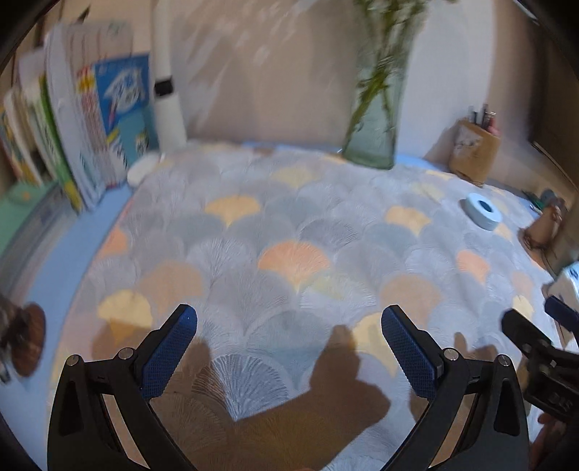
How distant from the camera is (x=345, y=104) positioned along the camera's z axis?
32.2 cm

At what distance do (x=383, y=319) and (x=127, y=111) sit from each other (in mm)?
423

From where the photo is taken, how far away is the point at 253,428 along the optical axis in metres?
0.092

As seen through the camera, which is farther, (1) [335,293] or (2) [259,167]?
(2) [259,167]

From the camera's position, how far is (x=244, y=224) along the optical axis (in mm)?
207

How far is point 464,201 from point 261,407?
36.1cm

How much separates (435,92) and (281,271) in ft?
1.386

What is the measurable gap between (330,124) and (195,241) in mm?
309

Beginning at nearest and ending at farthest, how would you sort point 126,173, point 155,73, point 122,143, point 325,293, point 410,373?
point 410,373, point 325,293, point 155,73, point 122,143, point 126,173

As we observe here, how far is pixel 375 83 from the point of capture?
0.242 m

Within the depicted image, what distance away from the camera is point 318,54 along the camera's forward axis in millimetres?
261

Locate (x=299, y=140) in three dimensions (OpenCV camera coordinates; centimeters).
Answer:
(2.2, -18.4, 37.7)

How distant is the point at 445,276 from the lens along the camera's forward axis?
0.169 m

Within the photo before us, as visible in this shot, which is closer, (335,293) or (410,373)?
(410,373)

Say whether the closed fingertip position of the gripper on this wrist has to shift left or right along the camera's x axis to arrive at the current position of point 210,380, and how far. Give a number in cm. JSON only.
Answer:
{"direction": "left", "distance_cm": 4.6}

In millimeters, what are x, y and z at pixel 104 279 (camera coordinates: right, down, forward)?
(-167, 35, 150)

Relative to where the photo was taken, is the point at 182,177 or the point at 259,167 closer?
the point at 182,177

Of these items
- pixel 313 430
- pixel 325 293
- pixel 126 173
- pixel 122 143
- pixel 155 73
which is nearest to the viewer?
pixel 313 430

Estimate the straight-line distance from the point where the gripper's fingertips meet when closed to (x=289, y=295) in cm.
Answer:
2.8

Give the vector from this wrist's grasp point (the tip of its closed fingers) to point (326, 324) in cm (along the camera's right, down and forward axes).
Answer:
(2.7, 2.2, 1.2)

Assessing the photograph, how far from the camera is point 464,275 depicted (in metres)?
0.169

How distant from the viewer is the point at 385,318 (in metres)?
0.104

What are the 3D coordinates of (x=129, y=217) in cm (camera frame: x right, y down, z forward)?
(-17.5, -2.7, 20.2)

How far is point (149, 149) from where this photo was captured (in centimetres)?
33.6

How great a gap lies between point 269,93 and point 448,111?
0.346 m

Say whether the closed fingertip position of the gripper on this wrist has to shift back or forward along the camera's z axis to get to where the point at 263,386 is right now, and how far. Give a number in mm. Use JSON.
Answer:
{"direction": "back", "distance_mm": 18}

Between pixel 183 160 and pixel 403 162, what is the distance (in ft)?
1.168
